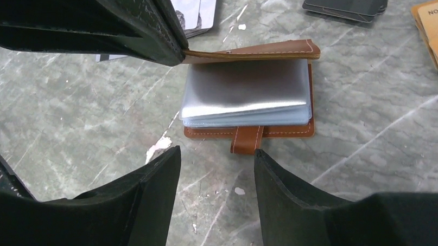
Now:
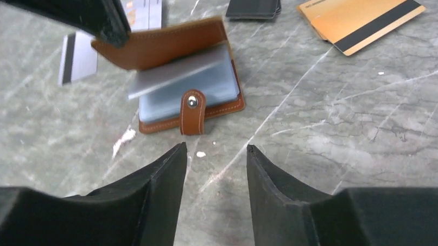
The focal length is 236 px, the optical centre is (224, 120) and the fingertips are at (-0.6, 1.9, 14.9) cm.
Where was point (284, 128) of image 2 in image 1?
[347, 190]
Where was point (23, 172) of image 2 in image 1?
[62, 153]
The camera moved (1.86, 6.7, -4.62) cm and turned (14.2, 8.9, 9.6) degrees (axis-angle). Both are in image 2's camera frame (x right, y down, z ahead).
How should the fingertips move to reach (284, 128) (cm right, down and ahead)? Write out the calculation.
Same point in image 1: (347, 190)
Lens distortion: small
With the camera's turn undone = (347, 190) rotated by (-14.2, -8.9, -9.6) degrees = (328, 232)
Shift in y = 232 - 128 = 104 px
Pixels from centre = 232 - 120 = 112 px
Depth = (focal length * move down - pixels from centre * move ahead) / shift = (236 * 6.7 - 112 * (-4.62)) / 104 = (1581.2 - (-517.44)) / 104 = 2098.64 / 104 = 20.2 cm
Right of the camera = (x - centre x) * depth / focal length = (284 - 224) * 20.2 / 236 = 5.1 cm
Down from the camera = (y - centre y) * depth / focal length = (128 - 120) * 20.2 / 236 = 0.7 cm
Offset = (right, down, depth) - fingertips = (5.1, 0.7, 20.2) - (-0.6, 1.9, 14.9) = (5.7, -1.2, 5.3) cm
If I closed now, would that point be between the fingertips? no
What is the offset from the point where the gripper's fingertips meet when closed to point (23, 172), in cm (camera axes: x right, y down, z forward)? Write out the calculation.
Same point in image 1: (62, 153)
Lens distortion: small
With the camera's turn undone = (62, 153) rotated by (-14.2, -8.9, -9.6) degrees = (-3, 263)
Shift in y = 263 - 172 = 91 px
Pixels from centre = 263 - 120 = 143 px
Depth = (focal length * move down - pixels from centre * move ahead) / shift = (236 * 6.7 - 143 * (-4.62)) / 91 = (1581.2 - (-660.66)) / 91 = 2241.86 / 91 = 24.6 cm
Right of the camera ~ -21.2 cm
Down from the camera ~ 5.5 cm
Offset = (right, down, depth) - fingertips = (-21.2, 5.5, 24.6) - (-0.6, 1.9, 14.9) = (-20.6, 3.6, 9.7) cm
If I closed now, would that point be between the fingertips? no
